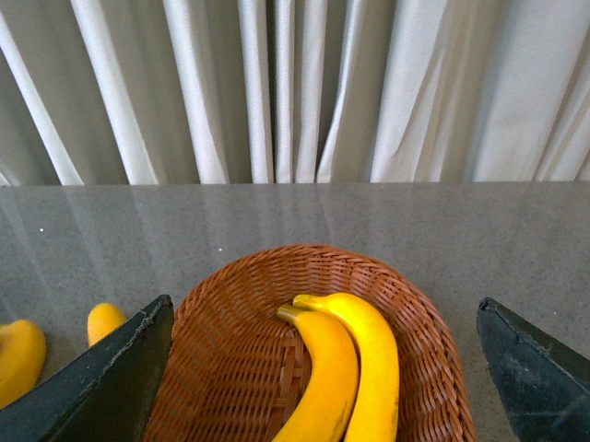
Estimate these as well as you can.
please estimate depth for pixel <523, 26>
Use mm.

513 mm

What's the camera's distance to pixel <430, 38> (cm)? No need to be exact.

50 cm

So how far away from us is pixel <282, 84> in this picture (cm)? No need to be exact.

56 cm

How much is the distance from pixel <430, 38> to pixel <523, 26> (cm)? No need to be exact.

14 cm

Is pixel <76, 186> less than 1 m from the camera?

yes

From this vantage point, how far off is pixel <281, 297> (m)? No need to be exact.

0.40 m

